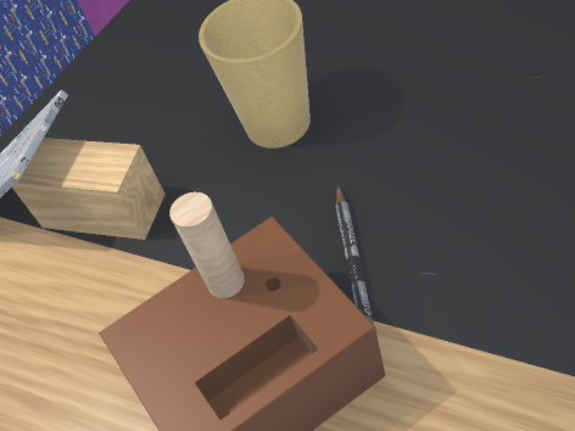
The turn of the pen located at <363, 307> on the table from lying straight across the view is 83 deg.
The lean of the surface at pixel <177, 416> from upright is 90 deg.
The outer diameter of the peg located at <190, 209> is 2.1 cm.
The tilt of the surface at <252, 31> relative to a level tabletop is 83 deg.
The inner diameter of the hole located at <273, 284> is 0.9 cm.
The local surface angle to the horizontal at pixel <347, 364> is 90 deg.
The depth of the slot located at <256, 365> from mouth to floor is 2.3 cm.
